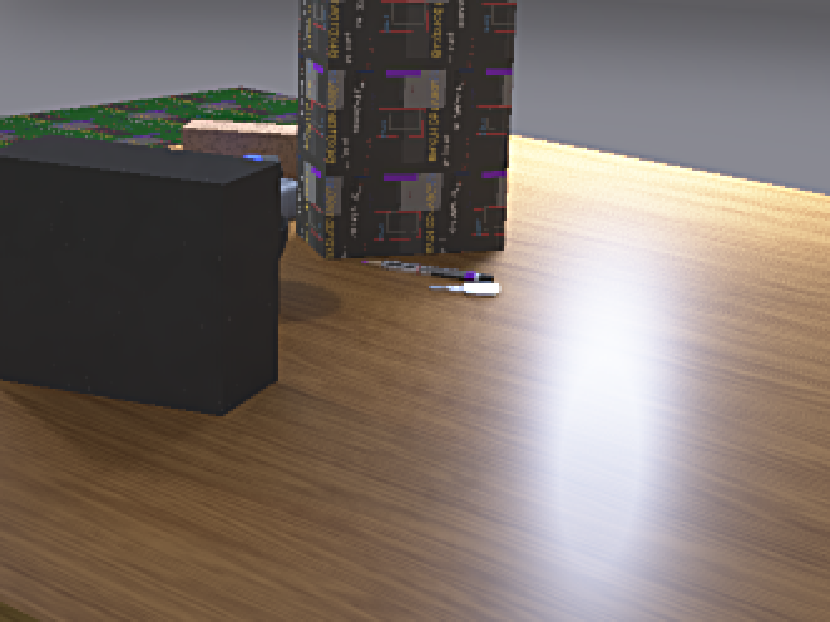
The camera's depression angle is 17 degrees.
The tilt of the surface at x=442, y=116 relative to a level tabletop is 90 degrees.
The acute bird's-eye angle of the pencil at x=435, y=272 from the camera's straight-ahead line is 68 degrees.
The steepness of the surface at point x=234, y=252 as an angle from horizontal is 90 degrees.
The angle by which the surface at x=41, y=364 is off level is 90 degrees.
